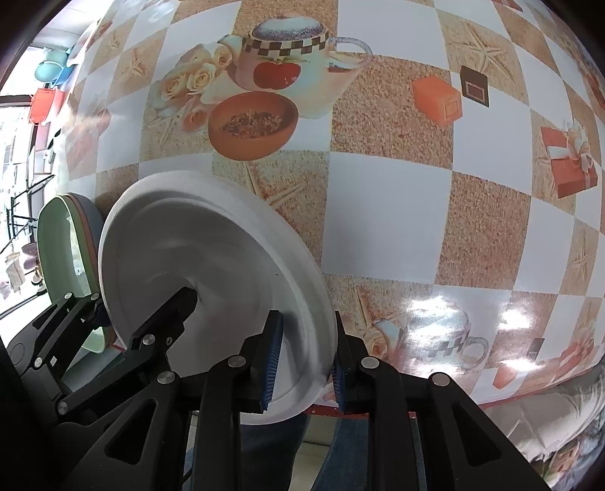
* **3D distance between the spot at pixel (447, 168) and the spot at pixel (298, 378) (mm):** 126
* **deeper of the spot at pixel (373, 185) and the spot at pixel (154, 190):** spot at pixel (373, 185)
* **the spot at pixel (447, 168) camera depth (mm):** 98
* **3D dist the spot at pixel (154, 190) to the spot at pixel (164, 229) (mm):** 35
* **depth of the spot at pixel (298, 378) (mm):** 96
* **range to the spot at pixel (227, 172) (mm):** 118
* **the spot at pixel (282, 102) distance from viewpoint (mm):** 103
